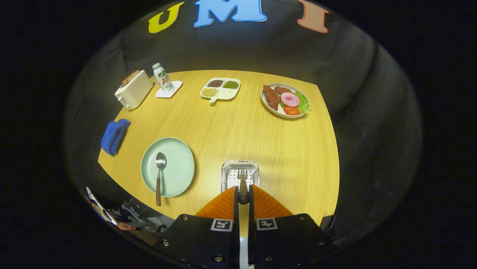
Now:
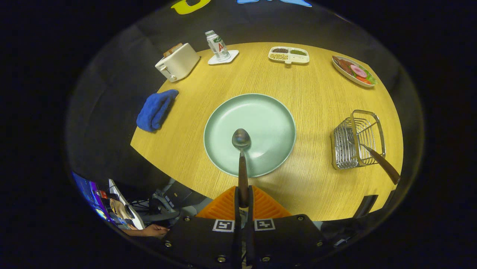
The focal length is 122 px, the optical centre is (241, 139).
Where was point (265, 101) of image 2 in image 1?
[178, 144]
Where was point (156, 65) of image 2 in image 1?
[115, 94]
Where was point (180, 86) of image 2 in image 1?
[133, 116]
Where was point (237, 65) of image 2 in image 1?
[174, 101]
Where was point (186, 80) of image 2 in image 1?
[138, 109]
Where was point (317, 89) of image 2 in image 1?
[228, 128]
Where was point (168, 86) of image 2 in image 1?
[124, 113]
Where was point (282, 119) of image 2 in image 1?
[189, 159]
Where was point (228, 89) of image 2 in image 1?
[162, 127]
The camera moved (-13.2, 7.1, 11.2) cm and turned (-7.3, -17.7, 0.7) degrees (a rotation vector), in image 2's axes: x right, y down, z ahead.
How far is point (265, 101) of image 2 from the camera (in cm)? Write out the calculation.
Same point in image 1: (178, 144)
Lens distortion: too large to triangulate
Estimated depth ≈ 26.9 cm
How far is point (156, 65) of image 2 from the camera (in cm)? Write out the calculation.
Same point in image 1: (115, 94)
Lens distortion: too large to triangulate
Estimated depth ≈ 34.5 cm
